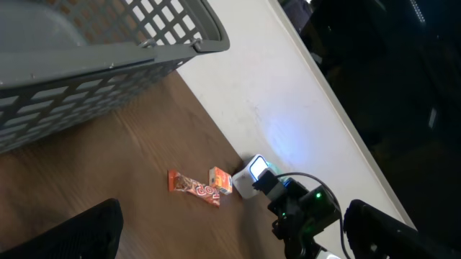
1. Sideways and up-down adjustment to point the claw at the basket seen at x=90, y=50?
8.2 cm left, then 5.4 cm up
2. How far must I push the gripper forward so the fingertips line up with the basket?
7.0 cm
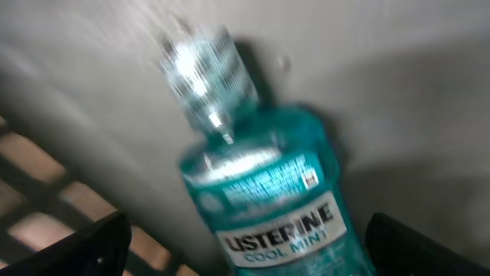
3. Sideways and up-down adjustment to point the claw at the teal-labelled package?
0.7 cm right, then 1.1 cm up
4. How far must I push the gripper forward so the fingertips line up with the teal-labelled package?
2.1 cm
